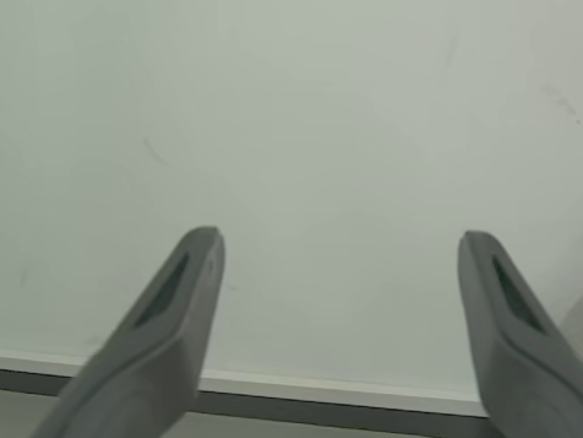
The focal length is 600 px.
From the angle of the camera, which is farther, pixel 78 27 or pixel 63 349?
pixel 63 349

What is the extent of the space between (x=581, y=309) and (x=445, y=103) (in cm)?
22.9

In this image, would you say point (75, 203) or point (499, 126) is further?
point (75, 203)

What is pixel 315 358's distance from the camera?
0.742 metres

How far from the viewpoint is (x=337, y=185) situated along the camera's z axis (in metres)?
0.633

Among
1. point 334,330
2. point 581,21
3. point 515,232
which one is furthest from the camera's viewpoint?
point 334,330

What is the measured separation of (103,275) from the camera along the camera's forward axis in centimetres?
76.2

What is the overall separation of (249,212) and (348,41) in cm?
22.1

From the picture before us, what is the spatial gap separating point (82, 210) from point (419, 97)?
41.6 centimetres

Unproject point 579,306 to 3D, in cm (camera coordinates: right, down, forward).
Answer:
(24.0, 7.4, 48.1)

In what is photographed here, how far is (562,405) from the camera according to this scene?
7.4 centimetres

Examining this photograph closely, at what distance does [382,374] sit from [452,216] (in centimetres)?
23.1

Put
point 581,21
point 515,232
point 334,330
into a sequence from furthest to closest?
point 334,330
point 515,232
point 581,21

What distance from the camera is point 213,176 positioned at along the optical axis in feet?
2.181

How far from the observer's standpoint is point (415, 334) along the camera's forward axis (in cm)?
69.0

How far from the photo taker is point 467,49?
0.542 meters

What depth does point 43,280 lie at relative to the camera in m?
0.789

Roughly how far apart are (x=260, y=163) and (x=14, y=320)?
435 millimetres

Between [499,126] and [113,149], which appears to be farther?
[113,149]

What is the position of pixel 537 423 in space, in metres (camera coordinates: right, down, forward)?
(0.032, 0.027, 0.075)

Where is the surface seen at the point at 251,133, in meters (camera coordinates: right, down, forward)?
(-0.045, -0.090, 0.632)

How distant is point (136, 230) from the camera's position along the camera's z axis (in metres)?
0.720

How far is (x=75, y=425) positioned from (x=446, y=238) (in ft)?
1.932
